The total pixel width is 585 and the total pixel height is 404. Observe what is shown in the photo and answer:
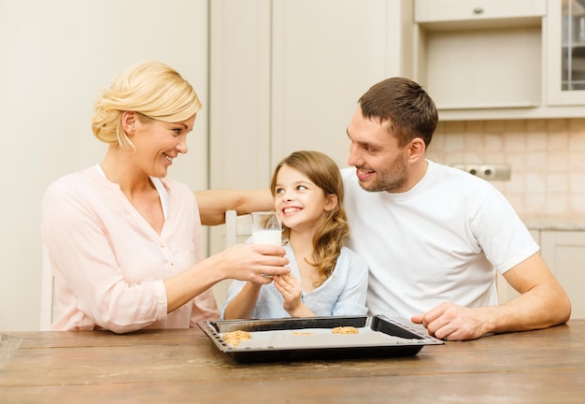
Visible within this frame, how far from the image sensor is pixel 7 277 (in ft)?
8.50

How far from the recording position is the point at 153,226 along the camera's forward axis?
2.01 meters

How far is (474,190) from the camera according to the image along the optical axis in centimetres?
207

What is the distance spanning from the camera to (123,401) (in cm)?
115

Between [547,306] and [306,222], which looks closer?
[547,306]

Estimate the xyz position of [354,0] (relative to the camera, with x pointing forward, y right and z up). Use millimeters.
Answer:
(3729, 314, 1018)

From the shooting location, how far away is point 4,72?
251 centimetres

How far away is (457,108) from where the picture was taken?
4004 mm

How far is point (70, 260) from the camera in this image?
69.4 inches

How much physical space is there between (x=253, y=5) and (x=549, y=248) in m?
1.96

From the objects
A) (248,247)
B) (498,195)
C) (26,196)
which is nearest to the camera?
(248,247)

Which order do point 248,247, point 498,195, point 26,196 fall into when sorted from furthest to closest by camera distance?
point 26,196 > point 498,195 > point 248,247

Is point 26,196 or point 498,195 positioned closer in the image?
point 498,195

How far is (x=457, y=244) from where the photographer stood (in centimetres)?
209

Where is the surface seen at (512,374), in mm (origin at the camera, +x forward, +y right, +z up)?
(1336, 399, -312)

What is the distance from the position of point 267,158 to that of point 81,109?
3.93ft

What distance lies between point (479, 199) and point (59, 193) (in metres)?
1.12

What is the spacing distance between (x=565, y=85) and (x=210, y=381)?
3.18 metres

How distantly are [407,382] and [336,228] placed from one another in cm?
89

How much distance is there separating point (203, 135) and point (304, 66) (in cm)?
65

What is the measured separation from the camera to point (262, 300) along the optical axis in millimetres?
2043

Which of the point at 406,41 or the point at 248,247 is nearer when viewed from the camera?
the point at 248,247

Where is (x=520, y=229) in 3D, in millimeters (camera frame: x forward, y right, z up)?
(1988, 613, -74)
